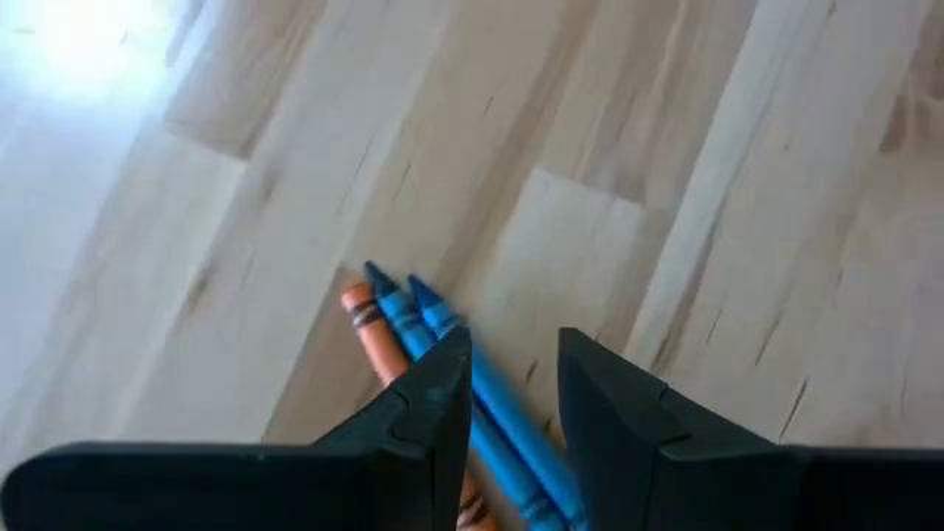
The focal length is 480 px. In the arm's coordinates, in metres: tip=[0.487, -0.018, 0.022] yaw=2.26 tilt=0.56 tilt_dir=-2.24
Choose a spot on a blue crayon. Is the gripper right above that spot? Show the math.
Blue crayon: pixel (525, 437)
Spot straight below the gripper: (524, 355)
Error right in the image: about 0.000 m
Error up in the image: about -0.022 m
Image right, in the arm's axes = (cos(yaw), sin(yaw)) = (cos(2.26), sin(2.26)) = (-0.636, 0.772)
Image up, in the arm's axes = (-sin(yaw), cos(yaw)) = (-0.772, -0.636)
Move = error right * image right + error up * image up = 0.000 * (-0.636, 0.772) + (-0.022) * (-0.772, -0.636) = (0.017, 0.014) m
New position = tip + move = (0.487, -0.018) + (0.017, 0.014) = (0.504, -0.004) m
Length of the move = sqrt(0.017^2 + 0.014^2) = 0.022 m
Lined up (within 0.02 m)? 0.022 >= 0.02, so no
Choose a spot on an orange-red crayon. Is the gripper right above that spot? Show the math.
Orange-red crayon: pixel (381, 347)
Spot straight below the gripper: (524, 355)
Error right in the image: about -0.041 m
Error up in the image: about 0.002 m
Image right, in the arm's axes = (cos(yaw), sin(yaw)) = (cos(2.26), sin(2.26)) = (-0.636, 0.772)
Image up, in the arm's axes = (-sin(yaw), cos(yaw)) = (-0.772, -0.636)
Move = error right * image right + error up * image up = -0.041 * (-0.636, 0.772) + 0.002 * (-0.772, -0.636) = (0.025, -0.033) m
New position = tip + move = (0.487, -0.018) + (0.025, -0.033) = (0.512, -0.051) m
Length of the move = sqrt(0.025^2 + (-0.033)^2) = 0.041 m
Lined up (within 0.02 m)? 0.041 >= 0.02, so no
